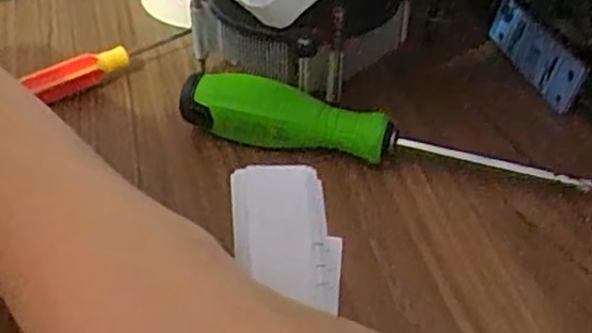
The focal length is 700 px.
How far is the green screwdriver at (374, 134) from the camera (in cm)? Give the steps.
Opposite edges: (180, 99), (591, 181)
Actual size across the line of sight ≈ 18.1 cm
Size in the image = √((591 - 180)² + (181 - 99)²) = 419 px
Distance = focal length · actual size / size in the image = 700 · 18.1 / 419 = 30.2 cm
